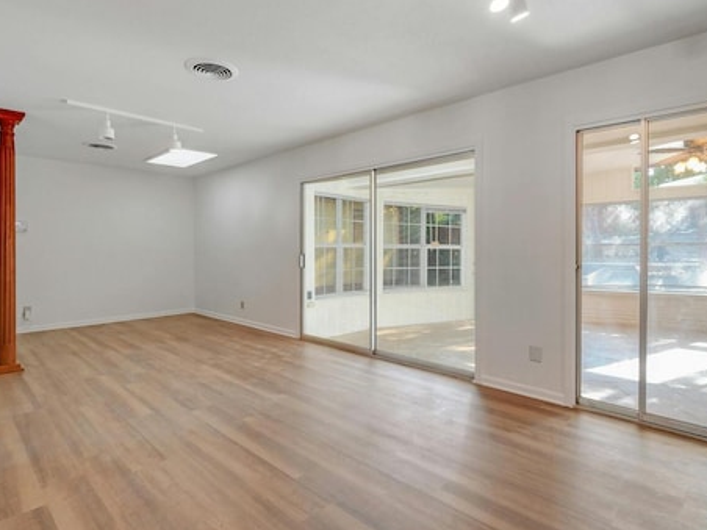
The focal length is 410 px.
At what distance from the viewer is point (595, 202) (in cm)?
316

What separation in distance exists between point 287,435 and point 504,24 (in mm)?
2937

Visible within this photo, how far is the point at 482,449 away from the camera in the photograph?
2539 mm

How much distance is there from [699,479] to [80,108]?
546 centimetres

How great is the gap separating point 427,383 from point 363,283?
171cm

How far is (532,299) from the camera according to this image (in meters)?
3.40

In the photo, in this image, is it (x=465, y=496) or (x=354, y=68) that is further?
(x=354, y=68)

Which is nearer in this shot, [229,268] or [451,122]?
[451,122]

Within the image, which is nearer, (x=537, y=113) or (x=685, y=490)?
(x=685, y=490)

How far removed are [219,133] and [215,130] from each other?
13cm

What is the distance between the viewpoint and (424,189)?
15.4ft

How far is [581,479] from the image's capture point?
2.22 m

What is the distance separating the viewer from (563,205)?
3.21m

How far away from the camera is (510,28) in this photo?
251cm

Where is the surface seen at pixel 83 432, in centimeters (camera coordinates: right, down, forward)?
(-183, 113, 285)

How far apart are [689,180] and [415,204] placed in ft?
8.50

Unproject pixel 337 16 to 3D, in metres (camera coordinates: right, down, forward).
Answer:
(-0.10, -1.46, 2.37)

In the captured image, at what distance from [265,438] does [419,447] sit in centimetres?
99

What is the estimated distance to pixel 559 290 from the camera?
3249 millimetres

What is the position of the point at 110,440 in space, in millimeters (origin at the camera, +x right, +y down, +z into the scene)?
(-1578, 1133, 2724)

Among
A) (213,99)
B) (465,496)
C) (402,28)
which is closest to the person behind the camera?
(465,496)

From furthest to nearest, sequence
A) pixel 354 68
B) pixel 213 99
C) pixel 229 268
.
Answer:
1. pixel 229 268
2. pixel 213 99
3. pixel 354 68

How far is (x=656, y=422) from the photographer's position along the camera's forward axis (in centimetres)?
286
